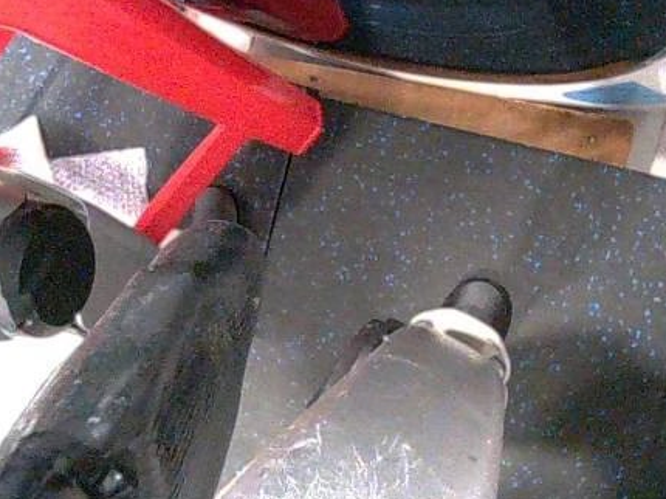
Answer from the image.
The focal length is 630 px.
**Question:** Can you tell how far the dark speckled floor at [539, 220] is from the camera? Measure in centimeters.
**Answer:** about 61.1 centimetres

**Question:** Determine whether the red stool at [61, 3] is located at a distance greater than 50 centimetres from the camera. True or false?
**Answer:** false

**Question:** The spot at pixel [31, 67] — depth? Measure in centimeters.
**Answer:** about 79.9 centimetres

**Question:** What distance is the spot at pixel [16, 281] from the camera at? Measure in centimeters.
**Answer:** about 36.1 centimetres

